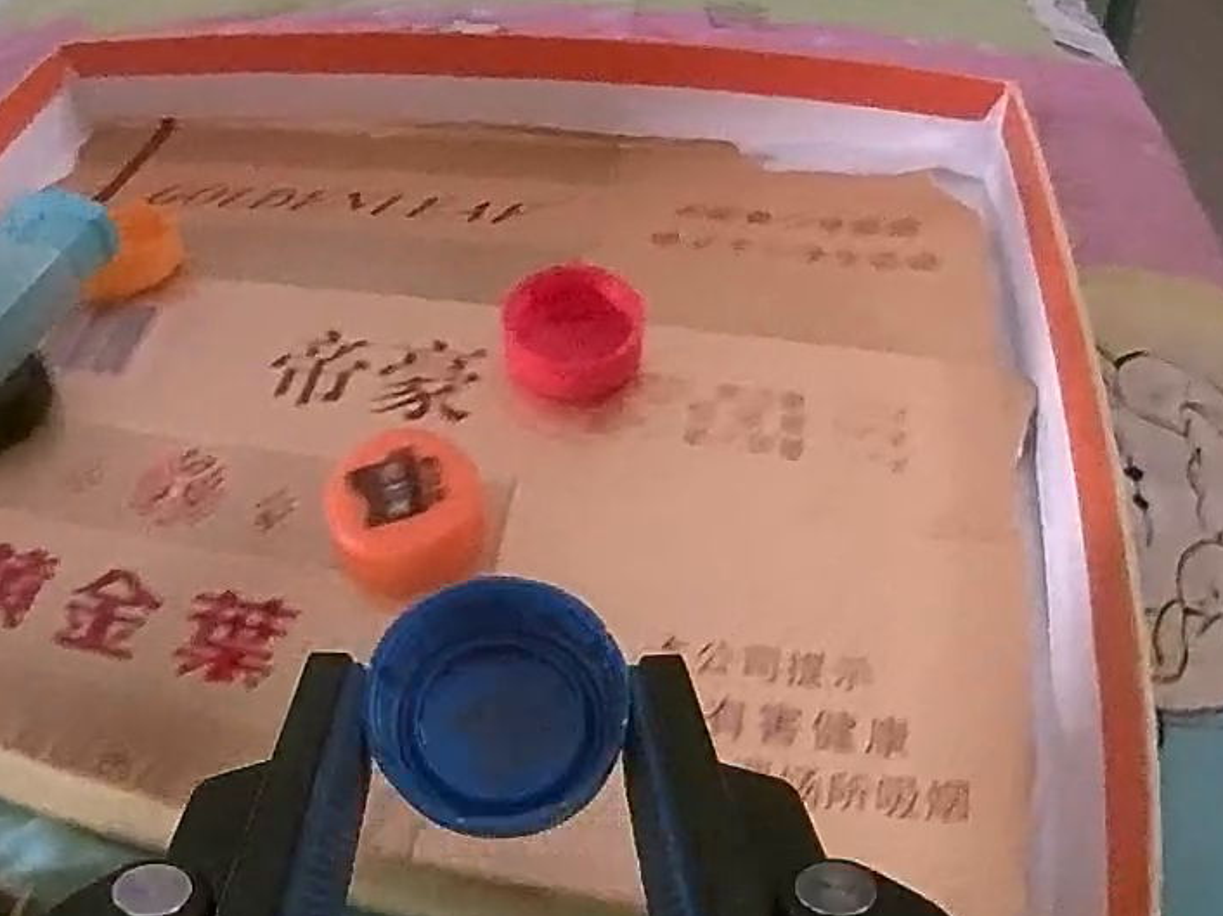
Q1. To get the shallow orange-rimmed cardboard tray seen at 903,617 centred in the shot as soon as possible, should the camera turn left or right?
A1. Right.

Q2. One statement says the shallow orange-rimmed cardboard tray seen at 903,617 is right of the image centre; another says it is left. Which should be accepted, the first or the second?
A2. The first.

